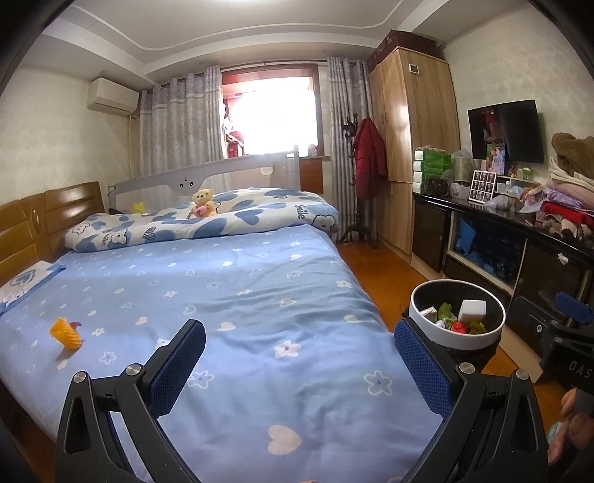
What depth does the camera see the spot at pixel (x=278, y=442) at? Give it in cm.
It's roughly 18.7 cm from the lens.
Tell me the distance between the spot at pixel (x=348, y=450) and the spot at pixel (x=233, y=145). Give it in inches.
Estimated: 86.3 in.
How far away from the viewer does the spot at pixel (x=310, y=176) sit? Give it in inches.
Roughly 84.5 in.
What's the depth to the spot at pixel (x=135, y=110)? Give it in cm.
Looks like 146.5 cm.
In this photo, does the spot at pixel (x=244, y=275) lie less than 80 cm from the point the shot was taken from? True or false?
true
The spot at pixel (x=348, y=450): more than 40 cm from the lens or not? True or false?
false
